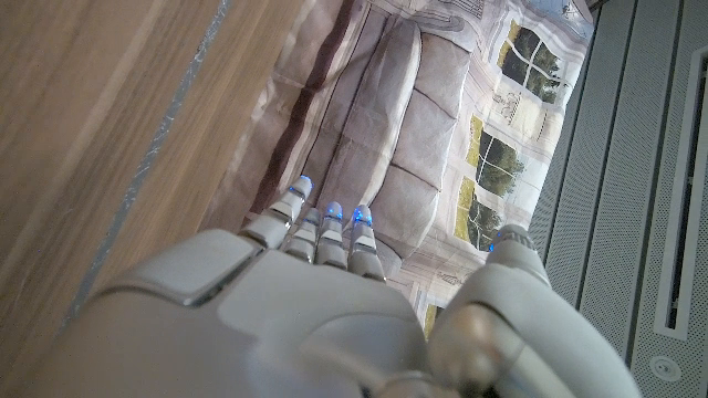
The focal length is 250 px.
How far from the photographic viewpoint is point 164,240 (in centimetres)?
35.5

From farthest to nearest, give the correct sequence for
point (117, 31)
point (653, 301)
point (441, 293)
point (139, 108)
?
point (653, 301), point (441, 293), point (139, 108), point (117, 31)

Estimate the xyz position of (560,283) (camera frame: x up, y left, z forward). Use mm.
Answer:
(-362, -1042, 1276)

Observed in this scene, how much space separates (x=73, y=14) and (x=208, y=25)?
0.14 m

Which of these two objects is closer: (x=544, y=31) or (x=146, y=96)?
(x=146, y=96)

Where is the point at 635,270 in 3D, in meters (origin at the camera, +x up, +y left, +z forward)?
(-0.243, -1.163, 1.038)

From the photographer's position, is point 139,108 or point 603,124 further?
point 603,124

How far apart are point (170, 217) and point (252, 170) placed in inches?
7.16

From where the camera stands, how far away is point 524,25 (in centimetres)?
77.8

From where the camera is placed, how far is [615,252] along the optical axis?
1.12 meters

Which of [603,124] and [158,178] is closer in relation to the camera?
[158,178]

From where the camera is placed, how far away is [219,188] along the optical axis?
0.50 m

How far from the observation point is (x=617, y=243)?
3.688 feet

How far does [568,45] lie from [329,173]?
3.025 feet

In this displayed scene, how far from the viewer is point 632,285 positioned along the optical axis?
3.383 feet

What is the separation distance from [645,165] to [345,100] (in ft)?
4.82

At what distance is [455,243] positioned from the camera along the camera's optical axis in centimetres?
59.3

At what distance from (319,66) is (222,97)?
0.876ft

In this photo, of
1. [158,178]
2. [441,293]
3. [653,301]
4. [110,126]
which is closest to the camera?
[110,126]

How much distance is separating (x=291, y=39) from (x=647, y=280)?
151.6 centimetres

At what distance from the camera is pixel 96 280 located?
24.6cm

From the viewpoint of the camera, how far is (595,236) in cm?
121.1

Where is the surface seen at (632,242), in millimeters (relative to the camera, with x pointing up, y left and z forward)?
(-141, -1195, 1080)
